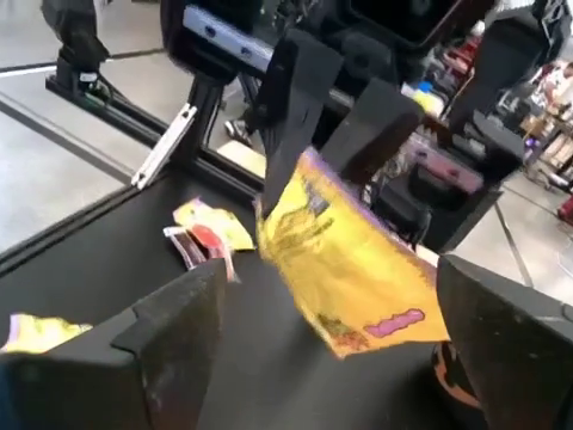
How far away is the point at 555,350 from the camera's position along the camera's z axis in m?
0.064

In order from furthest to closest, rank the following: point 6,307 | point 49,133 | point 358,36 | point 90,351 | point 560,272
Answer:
point 560,272, point 49,133, point 6,307, point 358,36, point 90,351

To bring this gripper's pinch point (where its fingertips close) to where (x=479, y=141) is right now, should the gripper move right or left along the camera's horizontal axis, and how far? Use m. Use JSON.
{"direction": "right", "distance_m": 0.083}

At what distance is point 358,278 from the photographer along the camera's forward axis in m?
0.121

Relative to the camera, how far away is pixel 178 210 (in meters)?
0.537

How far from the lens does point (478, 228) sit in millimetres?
3286

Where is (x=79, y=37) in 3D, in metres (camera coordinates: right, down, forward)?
(-0.328, -0.280, 0.612)

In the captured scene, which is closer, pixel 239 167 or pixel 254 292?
pixel 254 292

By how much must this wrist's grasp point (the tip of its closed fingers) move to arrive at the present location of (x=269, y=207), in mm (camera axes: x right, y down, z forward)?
(-19, -21, 40)

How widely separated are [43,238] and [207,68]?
33.4 centimetres

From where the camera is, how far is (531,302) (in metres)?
0.075

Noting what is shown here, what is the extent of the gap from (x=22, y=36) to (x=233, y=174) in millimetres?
2831

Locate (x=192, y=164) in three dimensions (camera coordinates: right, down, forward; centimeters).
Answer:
(-15.6, -8.5, 64.9)

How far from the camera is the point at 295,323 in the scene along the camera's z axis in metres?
0.482

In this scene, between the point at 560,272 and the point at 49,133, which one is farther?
the point at 560,272

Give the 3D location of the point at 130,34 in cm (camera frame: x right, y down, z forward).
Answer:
(-136.0, -157.9, 337.6)

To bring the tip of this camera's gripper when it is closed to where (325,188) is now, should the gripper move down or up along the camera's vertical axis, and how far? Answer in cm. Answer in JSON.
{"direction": "up", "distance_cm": 2.6}

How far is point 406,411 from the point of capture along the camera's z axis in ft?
1.462

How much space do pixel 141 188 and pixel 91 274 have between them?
17.7cm

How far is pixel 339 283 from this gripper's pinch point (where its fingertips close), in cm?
1.7

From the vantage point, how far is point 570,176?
189.36 inches

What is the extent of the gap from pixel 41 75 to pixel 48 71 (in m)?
0.112

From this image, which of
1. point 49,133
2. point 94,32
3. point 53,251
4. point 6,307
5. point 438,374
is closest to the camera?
point 6,307

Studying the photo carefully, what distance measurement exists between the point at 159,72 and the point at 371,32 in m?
3.190

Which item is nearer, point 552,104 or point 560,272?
point 560,272

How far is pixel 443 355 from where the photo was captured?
1.529 feet
